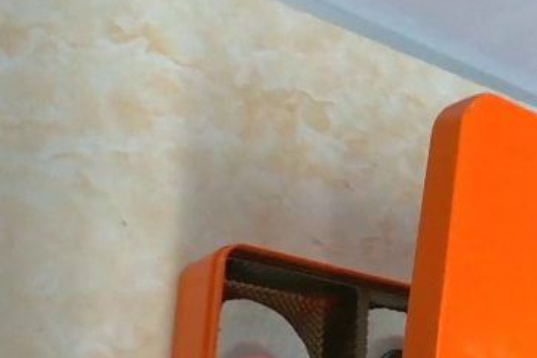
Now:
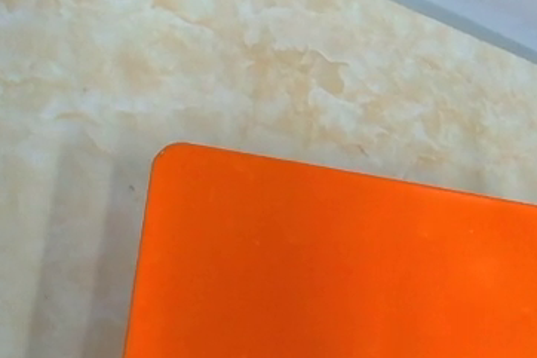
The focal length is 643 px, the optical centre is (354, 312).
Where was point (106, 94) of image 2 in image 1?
[100, 134]
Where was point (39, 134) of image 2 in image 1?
[36, 173]
